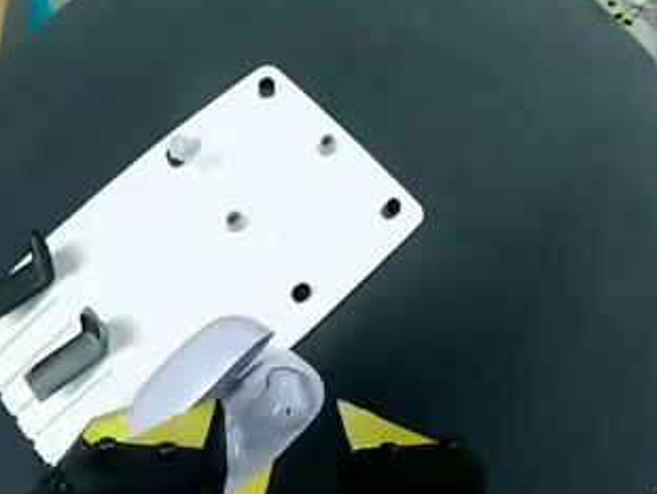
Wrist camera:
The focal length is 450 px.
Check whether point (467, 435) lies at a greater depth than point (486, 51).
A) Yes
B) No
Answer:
B
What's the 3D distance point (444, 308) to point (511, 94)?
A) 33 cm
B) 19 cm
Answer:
B
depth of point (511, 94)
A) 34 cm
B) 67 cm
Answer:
A
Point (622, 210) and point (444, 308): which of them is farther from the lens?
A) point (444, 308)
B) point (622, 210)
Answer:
B
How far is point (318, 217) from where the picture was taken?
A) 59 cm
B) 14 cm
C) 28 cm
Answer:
C
